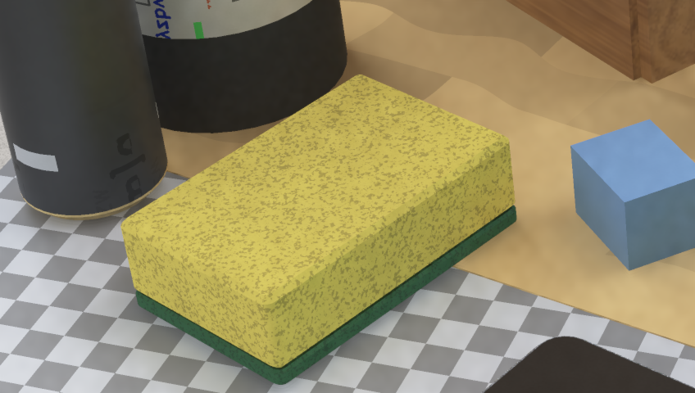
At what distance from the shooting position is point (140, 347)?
72.3 cm

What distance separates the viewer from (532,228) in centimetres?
74.9

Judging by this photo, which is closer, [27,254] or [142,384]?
[142,384]

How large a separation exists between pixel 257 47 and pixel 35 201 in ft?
0.315

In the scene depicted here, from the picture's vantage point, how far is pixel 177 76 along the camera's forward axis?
81.1 cm

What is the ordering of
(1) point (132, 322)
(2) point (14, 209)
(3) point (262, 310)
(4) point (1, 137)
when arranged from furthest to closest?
(4) point (1, 137)
(2) point (14, 209)
(1) point (132, 322)
(3) point (262, 310)

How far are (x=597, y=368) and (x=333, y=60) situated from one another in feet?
0.675

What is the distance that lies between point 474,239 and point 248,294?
0.092 m

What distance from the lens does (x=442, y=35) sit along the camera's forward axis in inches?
33.82

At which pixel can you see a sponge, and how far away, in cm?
[320,226], 70.6 cm

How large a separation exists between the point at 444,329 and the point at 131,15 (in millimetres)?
153

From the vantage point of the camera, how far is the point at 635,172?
72.1cm

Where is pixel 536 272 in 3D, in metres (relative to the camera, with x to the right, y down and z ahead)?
(0.061, 0.024, 0.729)

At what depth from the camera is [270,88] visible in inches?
32.11

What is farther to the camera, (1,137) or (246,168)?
(1,137)

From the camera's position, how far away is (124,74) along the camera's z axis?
2.494 feet

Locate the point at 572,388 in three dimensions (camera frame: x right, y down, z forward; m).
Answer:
(0.066, 0.057, 0.667)

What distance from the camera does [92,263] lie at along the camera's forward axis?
765 mm
